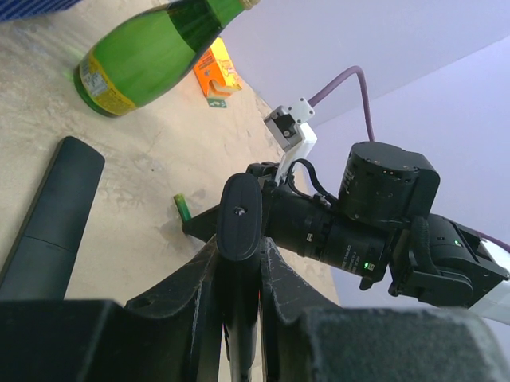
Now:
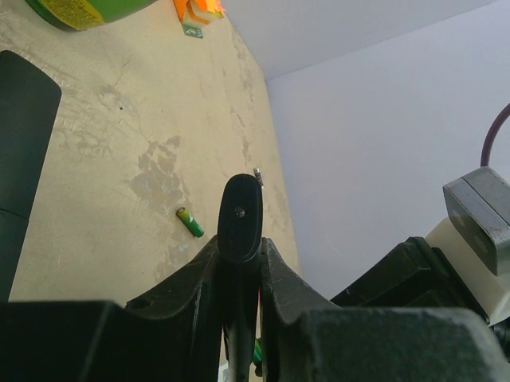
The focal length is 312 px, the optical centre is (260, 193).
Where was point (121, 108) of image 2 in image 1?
[152, 170]
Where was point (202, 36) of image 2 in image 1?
[225, 105]
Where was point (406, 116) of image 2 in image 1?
[433, 153]
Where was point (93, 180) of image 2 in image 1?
[128, 226]
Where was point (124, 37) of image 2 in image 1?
[156, 115]
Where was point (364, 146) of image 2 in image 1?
hidden
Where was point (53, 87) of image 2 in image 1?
[99, 158]
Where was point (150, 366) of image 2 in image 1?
on the gripper
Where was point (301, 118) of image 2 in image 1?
[330, 166]
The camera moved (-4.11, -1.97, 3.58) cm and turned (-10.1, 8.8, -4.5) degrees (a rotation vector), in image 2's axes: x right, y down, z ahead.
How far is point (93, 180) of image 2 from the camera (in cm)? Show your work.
In image 1: (128, 226)
Lens distortion: small
Without the rotation = (128, 226) rotated by (10.1, -8.8, 4.5) degrees = (67, 158)
Parallax in x = 67 - 93 = -26 px
Pixels from centre = 67 - 260 = -193 px
Depth = (focal length · move right - pixels from centre · move ahead) / parallax = (312 · (-4.11) - (-193) · 3.58) / (-26) = (-1282.32 - (-690.94)) / (-26) = -591.38 / (-26) = 22.7 cm
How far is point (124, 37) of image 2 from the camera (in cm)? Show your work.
In image 1: (156, 115)
Lens distortion: small
Without the rotation = (156, 115) rotated by (10.1, -8.8, 4.5) degrees = (100, 34)
Parallax in x = 100 - 124 = -24 px
Pixels from centre = 100 - 260 = -160 px
Depth = (focal length · move right - pixels from centre · move ahead) / parallax = (312 · (-4.11) - (-160) · 3.58) / (-24) = (-1282.32 - (-572.8)) / (-24) = -709.52 / (-24) = 29.6 cm
